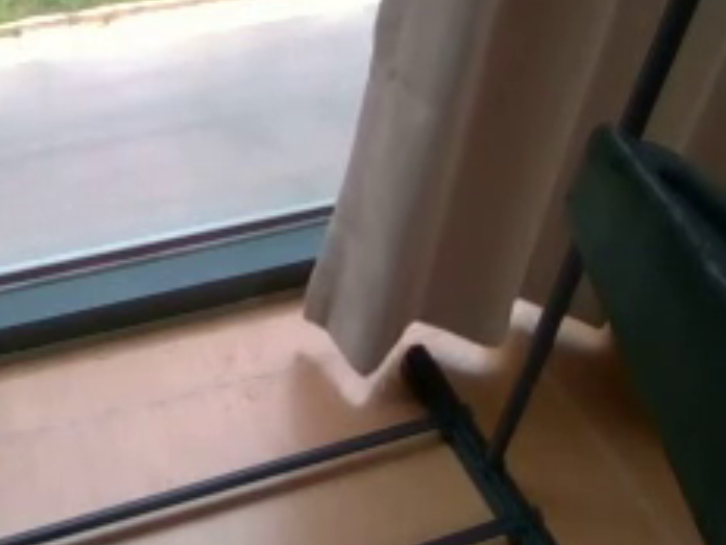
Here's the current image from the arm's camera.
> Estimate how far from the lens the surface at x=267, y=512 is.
Around 1.31 m.
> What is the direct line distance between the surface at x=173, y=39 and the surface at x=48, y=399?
I get 0.52 m.
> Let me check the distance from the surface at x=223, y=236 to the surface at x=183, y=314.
Approximately 0.14 m.
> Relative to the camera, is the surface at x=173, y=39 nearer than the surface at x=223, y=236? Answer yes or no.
Yes
